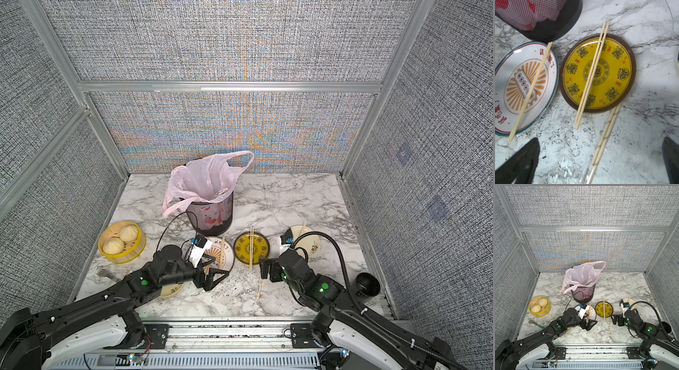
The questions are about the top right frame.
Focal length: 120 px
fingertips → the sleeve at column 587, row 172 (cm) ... 13.6
